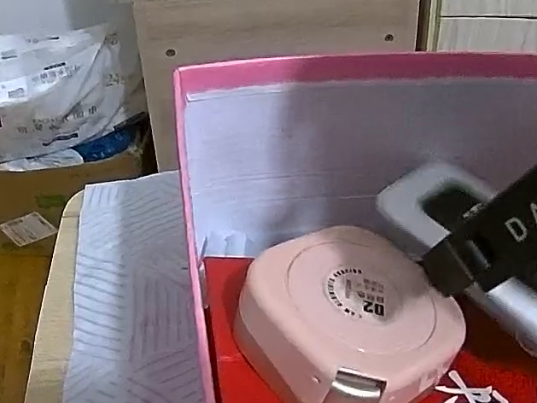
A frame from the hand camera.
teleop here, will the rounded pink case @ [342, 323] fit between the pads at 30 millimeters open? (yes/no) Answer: No
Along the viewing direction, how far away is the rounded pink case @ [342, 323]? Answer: Depth: 220 millimeters.
